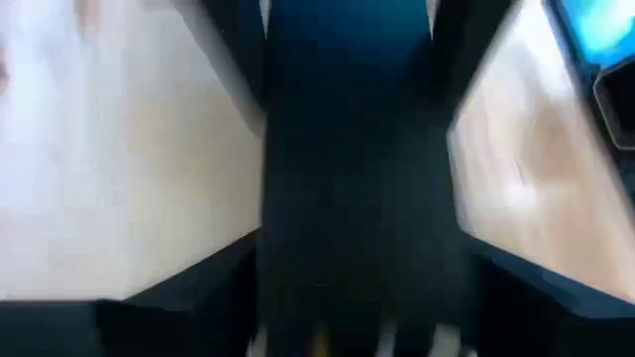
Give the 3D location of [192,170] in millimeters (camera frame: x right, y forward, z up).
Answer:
(-51, 129, 5)

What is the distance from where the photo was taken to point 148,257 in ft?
0.379

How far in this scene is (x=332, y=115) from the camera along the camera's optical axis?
0.269 ft

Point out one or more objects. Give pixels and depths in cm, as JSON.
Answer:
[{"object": "black bar", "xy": [357, 199], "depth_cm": 7.5}]

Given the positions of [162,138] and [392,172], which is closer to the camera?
[392,172]

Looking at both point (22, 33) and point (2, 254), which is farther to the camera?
point (22, 33)

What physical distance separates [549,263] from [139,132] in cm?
19.8

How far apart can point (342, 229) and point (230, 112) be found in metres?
0.091

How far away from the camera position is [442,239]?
0.240ft

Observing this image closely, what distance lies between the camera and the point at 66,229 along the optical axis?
11.2 cm

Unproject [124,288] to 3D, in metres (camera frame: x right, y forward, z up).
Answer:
(-0.068, 0.111, -0.037)

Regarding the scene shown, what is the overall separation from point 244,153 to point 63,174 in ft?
0.216

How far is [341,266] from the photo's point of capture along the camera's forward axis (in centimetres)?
7.0

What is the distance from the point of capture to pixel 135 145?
0.126 m

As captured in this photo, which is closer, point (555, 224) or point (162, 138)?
point (162, 138)

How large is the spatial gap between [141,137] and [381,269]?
0.109 meters

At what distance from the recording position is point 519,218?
16.1cm

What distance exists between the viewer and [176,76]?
0.458 feet
